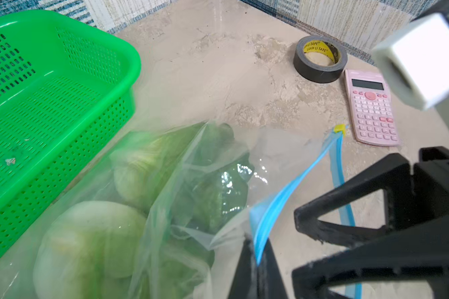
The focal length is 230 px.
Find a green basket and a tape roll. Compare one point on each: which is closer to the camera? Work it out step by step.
Green basket: pixel (40, 75), depth ~ 40.3 cm
Tape roll: pixel (319, 74), depth ~ 44.4 cm
Compare the depths: 40.3 < 44.4
Closer: green basket
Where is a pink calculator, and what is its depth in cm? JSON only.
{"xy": [368, 92], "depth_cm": 43.9}
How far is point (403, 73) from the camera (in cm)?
9.1
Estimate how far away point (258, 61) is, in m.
0.485
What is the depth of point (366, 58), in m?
0.538
